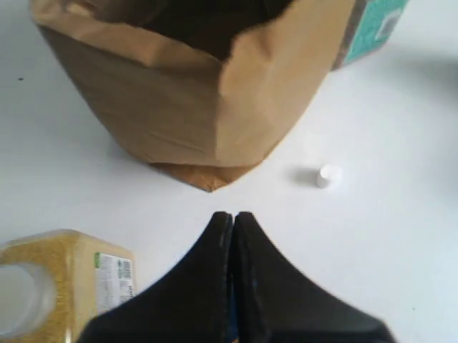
gripper tip distance to the bag near (178, 106)	10.0 centimeters
gripper tip distance to the teal box near (371, 25)	32.0 centimeters
gripper tip distance to the jar near (56, 278)	14.3 centimeters
